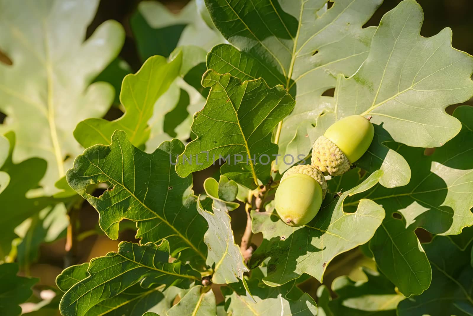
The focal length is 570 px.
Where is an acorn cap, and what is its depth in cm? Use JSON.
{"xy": [309, 173], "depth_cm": 22.8}
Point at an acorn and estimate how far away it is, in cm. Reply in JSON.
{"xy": [342, 145], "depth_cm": 22.9}
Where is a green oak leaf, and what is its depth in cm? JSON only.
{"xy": [143, 194], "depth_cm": 24.6}
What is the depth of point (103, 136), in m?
0.28
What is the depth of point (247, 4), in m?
0.25
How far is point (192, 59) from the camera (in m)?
0.28
